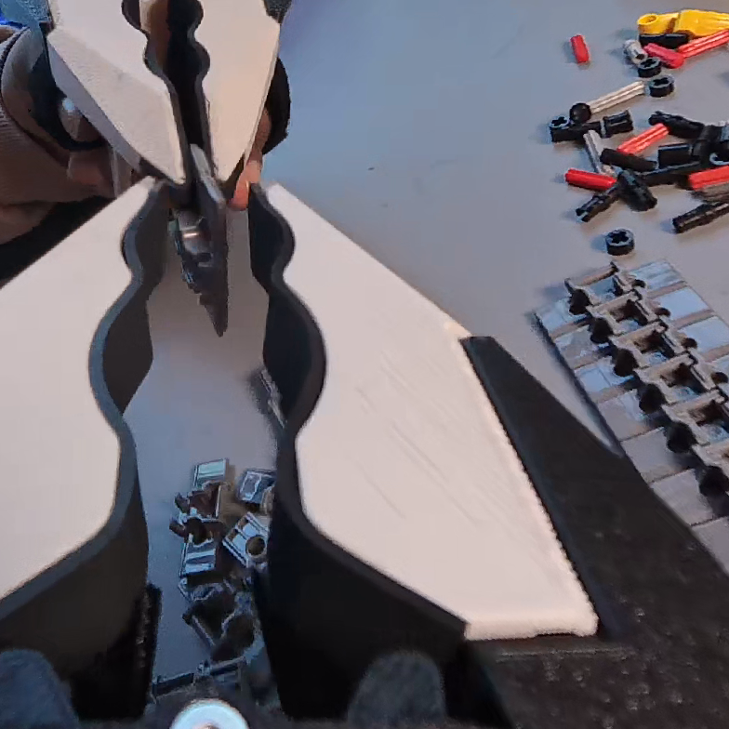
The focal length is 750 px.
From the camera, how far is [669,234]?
237mm

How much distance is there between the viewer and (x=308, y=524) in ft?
0.245

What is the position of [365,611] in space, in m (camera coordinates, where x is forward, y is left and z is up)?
(0.073, 0.001, -0.022)

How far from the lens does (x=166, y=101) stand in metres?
0.159

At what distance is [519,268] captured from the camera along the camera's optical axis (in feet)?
0.809

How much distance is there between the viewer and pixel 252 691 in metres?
0.188

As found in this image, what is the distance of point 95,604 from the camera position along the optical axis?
70 mm

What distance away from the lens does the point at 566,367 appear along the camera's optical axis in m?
0.220

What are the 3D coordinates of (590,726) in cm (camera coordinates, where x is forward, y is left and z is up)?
(6.5, -1.5, -2.6)

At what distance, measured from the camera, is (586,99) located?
287 millimetres

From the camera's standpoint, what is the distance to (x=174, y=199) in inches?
6.05
